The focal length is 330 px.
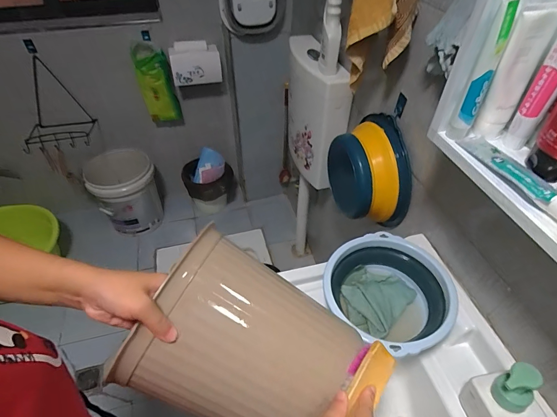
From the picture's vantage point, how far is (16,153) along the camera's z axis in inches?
61.35

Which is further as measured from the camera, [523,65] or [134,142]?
[134,142]

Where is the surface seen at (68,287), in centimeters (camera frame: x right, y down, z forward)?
(-21.1, 7.9, 33.4)

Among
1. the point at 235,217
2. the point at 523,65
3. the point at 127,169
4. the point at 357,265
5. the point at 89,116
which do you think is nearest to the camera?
the point at 523,65

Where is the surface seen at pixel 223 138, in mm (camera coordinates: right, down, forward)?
(-293, -371, 1779)

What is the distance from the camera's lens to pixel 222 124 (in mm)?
1727

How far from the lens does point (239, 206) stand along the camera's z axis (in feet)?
6.529

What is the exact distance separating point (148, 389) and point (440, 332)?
1.468ft

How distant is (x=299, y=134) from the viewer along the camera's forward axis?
3.816 ft

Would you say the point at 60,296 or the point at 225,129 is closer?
the point at 60,296

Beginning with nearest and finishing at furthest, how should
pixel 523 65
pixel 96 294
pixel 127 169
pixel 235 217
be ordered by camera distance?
pixel 96 294, pixel 523 65, pixel 127 169, pixel 235 217

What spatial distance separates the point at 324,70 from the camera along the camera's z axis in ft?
3.175

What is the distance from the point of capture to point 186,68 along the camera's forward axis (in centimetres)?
146.0

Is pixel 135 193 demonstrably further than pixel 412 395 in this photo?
Yes

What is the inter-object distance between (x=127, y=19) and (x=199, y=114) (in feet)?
1.567

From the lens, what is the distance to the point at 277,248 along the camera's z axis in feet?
5.995

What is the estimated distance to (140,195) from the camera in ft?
5.249

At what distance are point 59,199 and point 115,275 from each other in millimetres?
1789

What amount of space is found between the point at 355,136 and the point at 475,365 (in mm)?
550

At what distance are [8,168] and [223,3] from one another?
128.3cm

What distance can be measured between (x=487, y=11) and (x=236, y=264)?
0.415 m

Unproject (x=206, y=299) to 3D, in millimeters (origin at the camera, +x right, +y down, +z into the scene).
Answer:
(-82, 105, 378)

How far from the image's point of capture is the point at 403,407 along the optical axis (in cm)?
63.6
